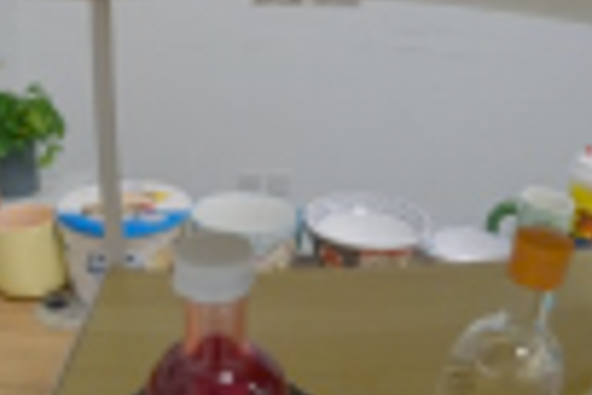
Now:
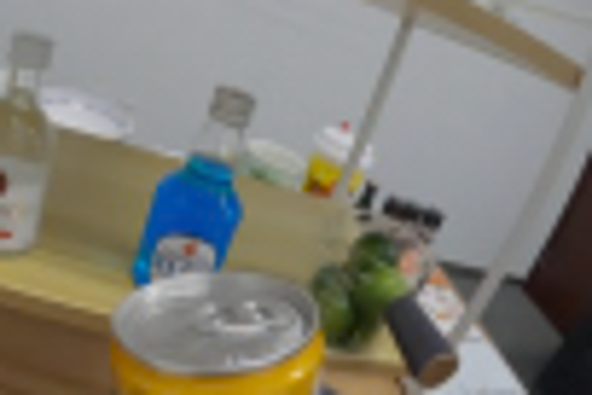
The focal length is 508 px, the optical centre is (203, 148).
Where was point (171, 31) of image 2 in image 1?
[305, 91]
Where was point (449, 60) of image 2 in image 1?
[565, 38]
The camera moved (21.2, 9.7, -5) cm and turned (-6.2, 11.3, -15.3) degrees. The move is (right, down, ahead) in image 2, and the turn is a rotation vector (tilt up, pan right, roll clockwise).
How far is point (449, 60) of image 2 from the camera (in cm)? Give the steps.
Match in image 1: (565, 38)
Lens distortion: too large to triangulate
Depth ≈ 207.4 cm
